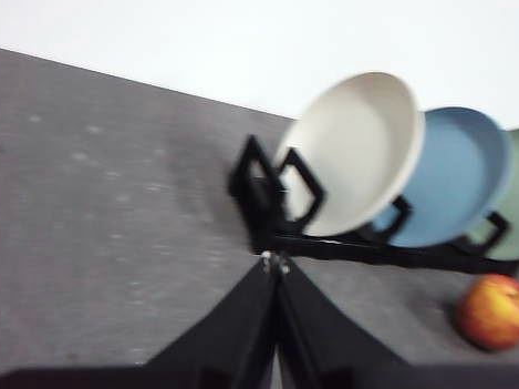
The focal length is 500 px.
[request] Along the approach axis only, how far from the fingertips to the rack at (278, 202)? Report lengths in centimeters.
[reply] 34.0 centimeters
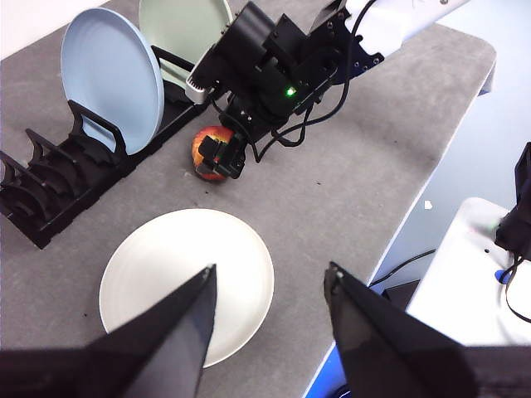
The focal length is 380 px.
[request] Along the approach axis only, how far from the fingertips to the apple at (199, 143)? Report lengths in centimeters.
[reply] 41.3 centimeters
